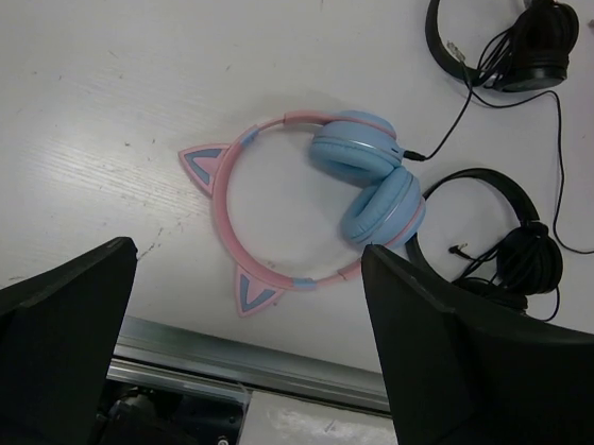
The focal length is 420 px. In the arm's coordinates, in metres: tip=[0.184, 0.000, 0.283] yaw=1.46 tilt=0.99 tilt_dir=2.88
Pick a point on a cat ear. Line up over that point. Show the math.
Cat ear: at (201, 161)
Spot straight below the gripper: (199, 243)
Offset right in the picture ≈ -0.001 m
Offset up in the picture ≈ 0.078 m
Picture right, in the arm's axes = (cos(yaw), sin(yaw)) = (cos(1.46), sin(1.46)) = (0.111, 0.994)
Picture up, in the arm's axes = (-sin(yaw), cos(yaw)) = (-0.994, 0.111)
Move = offset right * picture right + offset up * picture up = -0.001 * (0.111, 0.994) + 0.078 * (-0.994, 0.111) = (-0.078, 0.008) m
Goal = tip + move = (0.184, 0.000) + (-0.078, 0.008) = (0.106, 0.008) m
Distance to move = sqrt((-0.078)^2 + 0.008^2) = 0.078 m
Lined up before the move (within 0.02 m)? 0.078 >= 0.02, so no
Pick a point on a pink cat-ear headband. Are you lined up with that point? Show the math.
Pink cat-ear headband: at (354, 144)
Spot straight below the gripper: (199, 243)
Offset right in the picture ≈ 0.134 m
Offset up in the picture ≈ 0.091 m
Picture right, in the arm's axes = (cos(yaw), sin(yaw)) = (cos(1.46), sin(1.46)) = (0.111, 0.994)
Picture up, in the arm's axes = (-sin(yaw), cos(yaw)) = (-0.994, 0.111)
Move = offset right * picture right + offset up * picture up = 0.134 * (0.111, 0.994) + 0.091 * (-0.994, 0.111) = (-0.076, 0.143) m
Goal = tip + move = (0.184, 0.000) + (-0.076, 0.143) = (0.108, 0.143) m
Distance to move = sqrt((-0.076)^2 + 0.143^2) = 0.162 m
Lined up (within 0.02 m)? 0.162 >= 0.02, so no
